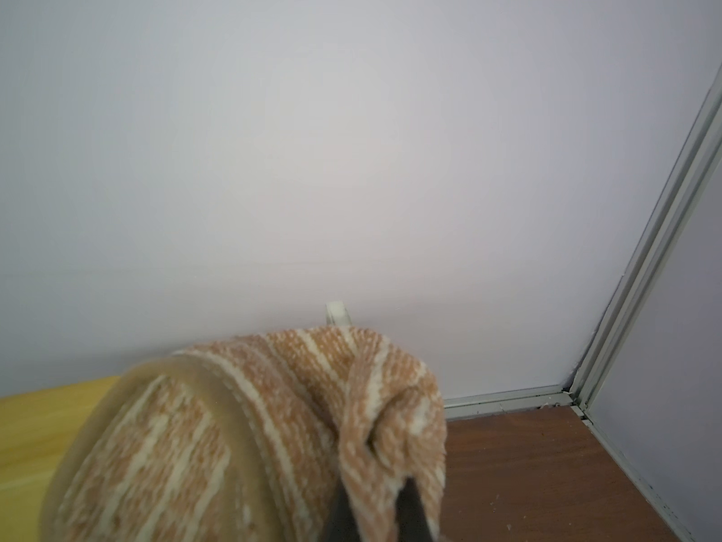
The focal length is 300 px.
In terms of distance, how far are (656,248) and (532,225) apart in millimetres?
198

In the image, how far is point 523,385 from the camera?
61.5cm

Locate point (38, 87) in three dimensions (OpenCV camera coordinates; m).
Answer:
(-0.294, -0.155, 0.269)

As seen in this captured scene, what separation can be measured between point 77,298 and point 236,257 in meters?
0.193

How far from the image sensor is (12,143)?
11.10 inches

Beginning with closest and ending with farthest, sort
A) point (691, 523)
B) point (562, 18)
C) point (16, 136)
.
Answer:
point (16, 136) → point (562, 18) → point (691, 523)

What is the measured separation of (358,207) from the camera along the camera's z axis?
38.0cm

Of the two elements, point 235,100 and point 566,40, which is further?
point 566,40

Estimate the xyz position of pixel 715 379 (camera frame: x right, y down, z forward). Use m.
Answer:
(0.453, 0.129, 0.396)

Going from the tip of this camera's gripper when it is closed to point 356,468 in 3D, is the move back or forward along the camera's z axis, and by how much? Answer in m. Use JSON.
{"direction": "back", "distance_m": 0.026}

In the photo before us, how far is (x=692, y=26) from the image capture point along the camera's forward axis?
1.130ft

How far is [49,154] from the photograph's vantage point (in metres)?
0.291

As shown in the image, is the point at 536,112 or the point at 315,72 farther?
the point at 536,112

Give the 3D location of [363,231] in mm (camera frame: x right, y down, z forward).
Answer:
(3, -48, 398)

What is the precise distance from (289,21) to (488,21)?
0.203 meters

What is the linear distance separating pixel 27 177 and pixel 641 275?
2.605 feet

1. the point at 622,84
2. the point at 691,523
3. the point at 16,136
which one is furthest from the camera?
the point at 691,523

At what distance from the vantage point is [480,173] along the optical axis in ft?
1.262

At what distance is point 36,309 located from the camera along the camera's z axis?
355 mm

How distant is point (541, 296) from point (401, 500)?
1.707 feet

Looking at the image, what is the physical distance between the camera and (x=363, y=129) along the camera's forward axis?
33.5 cm

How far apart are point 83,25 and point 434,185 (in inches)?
14.53

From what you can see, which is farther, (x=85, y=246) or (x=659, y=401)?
(x=659, y=401)

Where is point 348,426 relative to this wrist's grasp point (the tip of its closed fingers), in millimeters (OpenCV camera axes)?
(-2, -14, -20)

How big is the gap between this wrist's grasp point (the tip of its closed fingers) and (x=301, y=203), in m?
0.305

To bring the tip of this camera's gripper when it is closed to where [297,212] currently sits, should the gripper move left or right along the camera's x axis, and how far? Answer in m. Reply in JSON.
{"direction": "left", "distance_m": 0.077}

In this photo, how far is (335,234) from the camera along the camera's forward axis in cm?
39.2
